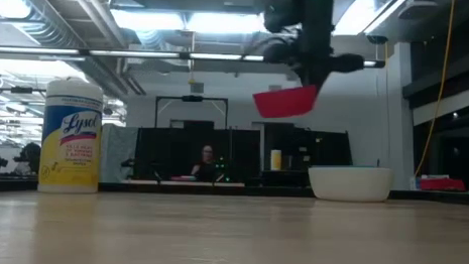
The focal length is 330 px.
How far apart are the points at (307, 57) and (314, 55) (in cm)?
2.8
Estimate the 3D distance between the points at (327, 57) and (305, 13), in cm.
9.2
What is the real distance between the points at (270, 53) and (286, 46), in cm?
3.1
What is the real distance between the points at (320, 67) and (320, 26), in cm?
7.2
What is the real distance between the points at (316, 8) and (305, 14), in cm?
2.3
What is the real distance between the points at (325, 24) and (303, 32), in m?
0.04
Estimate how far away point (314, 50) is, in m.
0.59
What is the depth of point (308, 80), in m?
0.61
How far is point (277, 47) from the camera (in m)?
0.58
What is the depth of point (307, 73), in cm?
60.3
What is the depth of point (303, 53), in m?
0.61
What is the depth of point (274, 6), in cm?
64.5
